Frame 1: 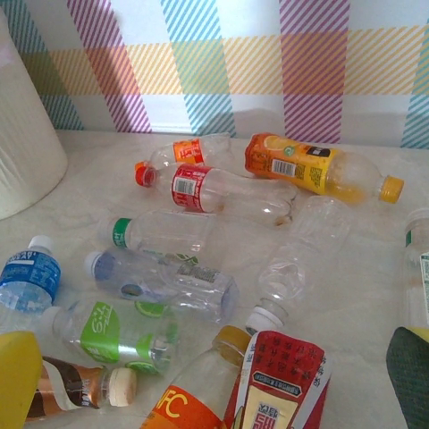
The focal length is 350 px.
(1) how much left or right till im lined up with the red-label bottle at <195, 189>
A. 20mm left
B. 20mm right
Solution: A
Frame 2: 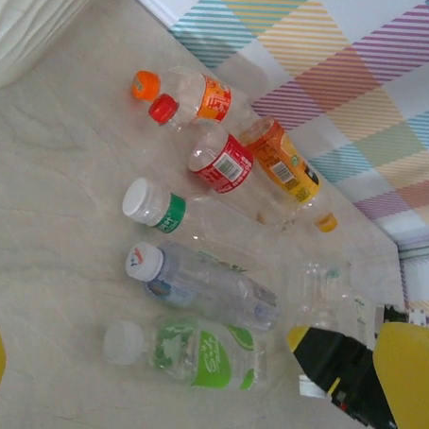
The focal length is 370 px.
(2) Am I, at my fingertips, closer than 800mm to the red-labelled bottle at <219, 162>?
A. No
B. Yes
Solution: B
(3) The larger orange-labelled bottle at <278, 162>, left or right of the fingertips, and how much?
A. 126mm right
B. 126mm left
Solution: A
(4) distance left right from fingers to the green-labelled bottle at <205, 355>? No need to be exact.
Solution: 16mm right
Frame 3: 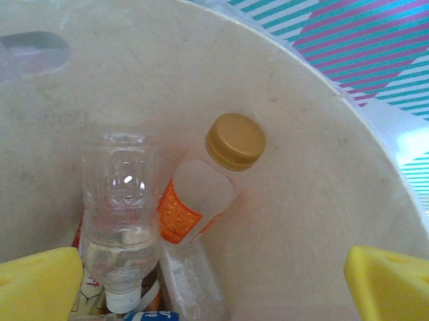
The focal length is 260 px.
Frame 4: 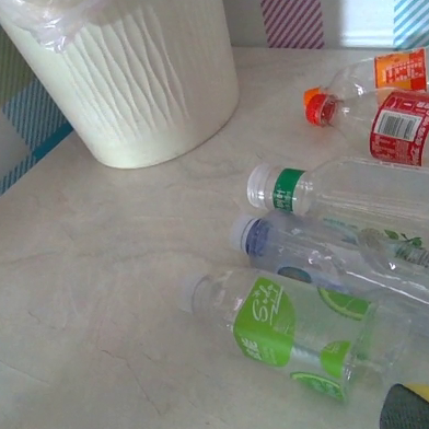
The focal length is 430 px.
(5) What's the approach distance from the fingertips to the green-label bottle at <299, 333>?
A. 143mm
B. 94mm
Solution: A
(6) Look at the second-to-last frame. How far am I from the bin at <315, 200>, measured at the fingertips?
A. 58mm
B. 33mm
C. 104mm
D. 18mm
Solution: C
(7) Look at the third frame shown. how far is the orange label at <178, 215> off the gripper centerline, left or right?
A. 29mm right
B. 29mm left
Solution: B
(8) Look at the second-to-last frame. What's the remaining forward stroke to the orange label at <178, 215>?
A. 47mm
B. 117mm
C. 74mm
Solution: B
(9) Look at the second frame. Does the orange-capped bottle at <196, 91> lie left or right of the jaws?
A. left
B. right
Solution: B
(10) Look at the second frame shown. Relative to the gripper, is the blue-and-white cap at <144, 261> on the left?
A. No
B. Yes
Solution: B
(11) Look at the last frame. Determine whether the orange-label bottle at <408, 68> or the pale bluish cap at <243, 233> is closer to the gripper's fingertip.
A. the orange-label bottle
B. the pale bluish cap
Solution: B
